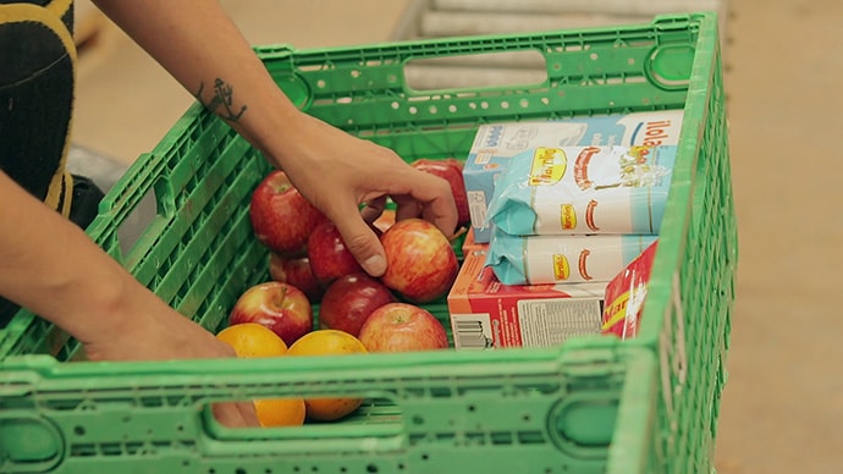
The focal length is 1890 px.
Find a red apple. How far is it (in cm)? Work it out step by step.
Position in the image: (402, 330)
Edges: (361, 328), (446, 332)
Size in the image = sqrt((446 - 361)^2 + (332 - 328)^2) = 85 px
Real size ≈ 7.5 cm
Depth = focal length * real size / size in the image = 1890 * 7.5 / 85 = 166.8 cm
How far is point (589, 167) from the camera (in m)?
1.599
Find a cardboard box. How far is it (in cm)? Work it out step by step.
Position in the image: (554, 134)
Edges: (463, 176), (681, 110)
Size in the image = sqrt((681 - 463)^2 + (176 - 110)^2) = 228 px
Real size ≈ 20.7 cm
Depth = focal length * real size / size in the image = 1890 * 20.7 / 228 = 171.6 cm
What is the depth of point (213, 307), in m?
1.739
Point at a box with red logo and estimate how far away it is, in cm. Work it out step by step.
Position in the image: (518, 309)
Edges: (447, 301), (600, 315)
Size in the image = sqrt((600 - 447)^2 + (315 - 301)^2) = 154 px
Real size ≈ 13.1 cm
Depth = focal length * real size / size in the image = 1890 * 13.1 / 154 = 160.8 cm
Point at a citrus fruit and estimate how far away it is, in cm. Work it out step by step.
Position in the image: (328, 348)
Edges: (325, 329), (331, 420)
Size in the image = sqrt((331 - 325)^2 + (420 - 329)^2) = 91 px
Real size ≈ 7.9 cm
Depth = focal length * real size / size in the image = 1890 * 7.9 / 91 = 164.1 cm
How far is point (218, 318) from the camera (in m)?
1.748
